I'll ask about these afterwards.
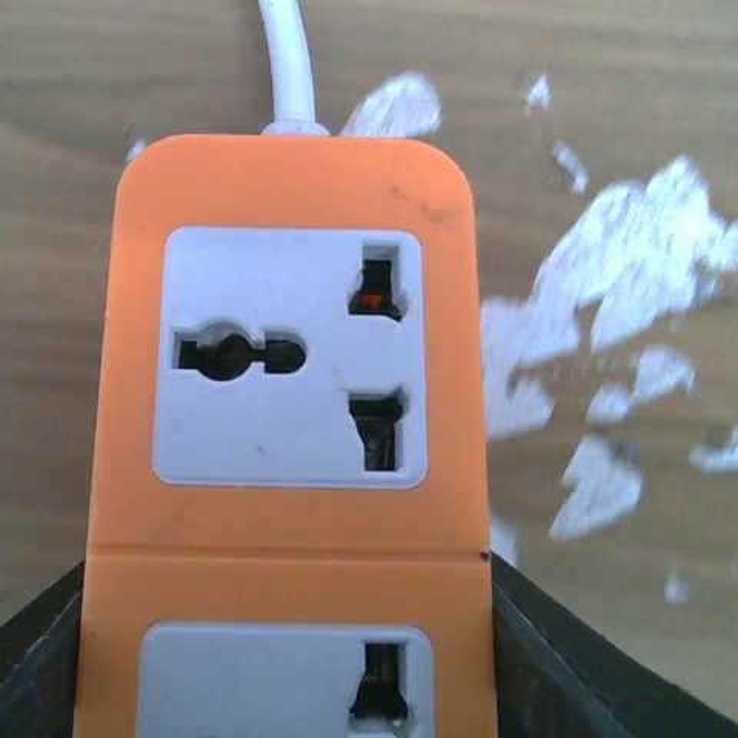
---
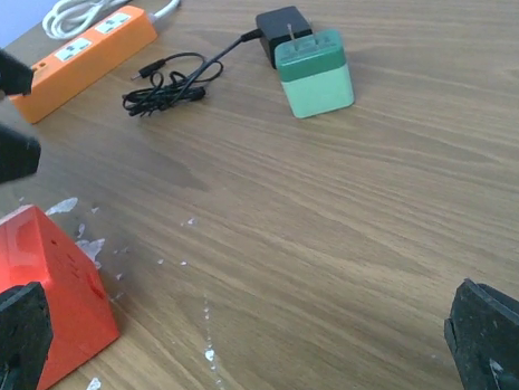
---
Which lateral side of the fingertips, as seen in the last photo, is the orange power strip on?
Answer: Left.
